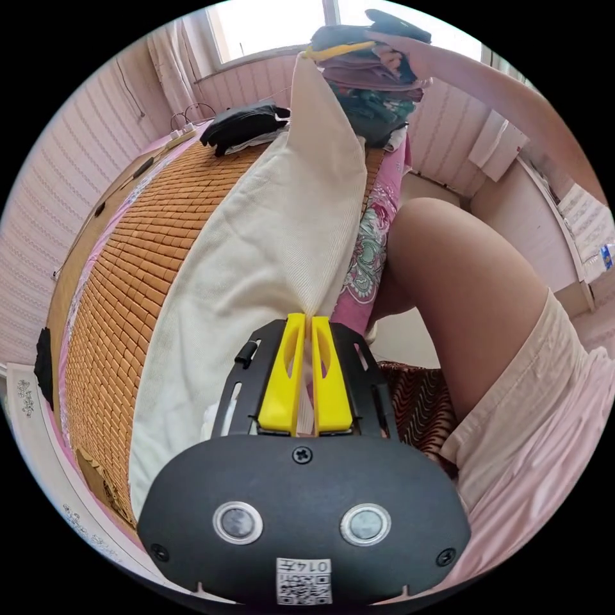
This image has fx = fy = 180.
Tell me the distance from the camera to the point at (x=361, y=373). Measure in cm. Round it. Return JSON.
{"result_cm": 8}
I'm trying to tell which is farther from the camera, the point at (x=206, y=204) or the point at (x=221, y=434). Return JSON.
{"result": "point at (x=206, y=204)"}
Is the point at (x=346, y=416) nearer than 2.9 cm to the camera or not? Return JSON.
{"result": false}
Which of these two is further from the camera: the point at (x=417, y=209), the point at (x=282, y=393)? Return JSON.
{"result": "point at (x=417, y=209)"}
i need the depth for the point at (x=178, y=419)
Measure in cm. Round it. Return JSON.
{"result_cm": 17}
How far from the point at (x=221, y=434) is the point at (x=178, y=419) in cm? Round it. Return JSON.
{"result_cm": 20}
